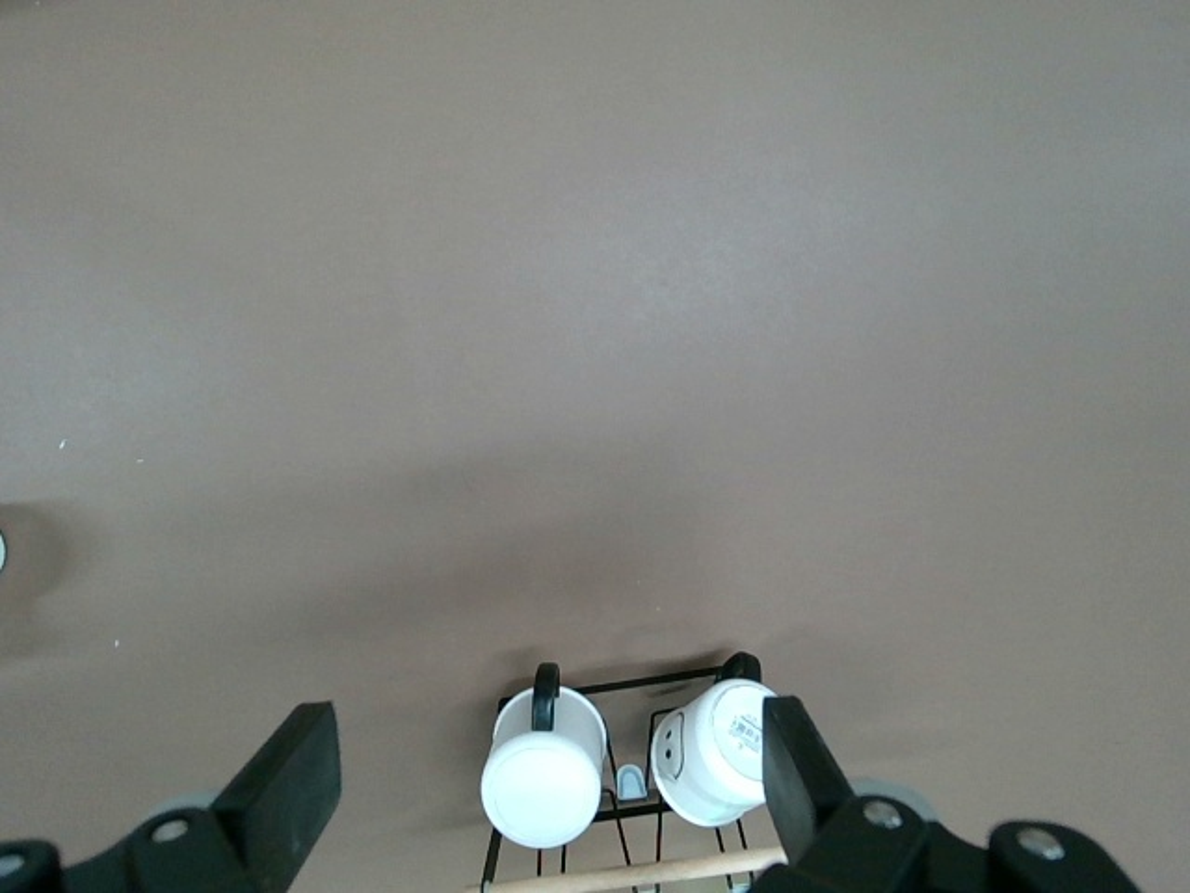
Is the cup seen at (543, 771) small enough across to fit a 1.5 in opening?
no
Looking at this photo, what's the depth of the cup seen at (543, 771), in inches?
about 20.0 in
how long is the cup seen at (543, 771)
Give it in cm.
about 11.5 cm
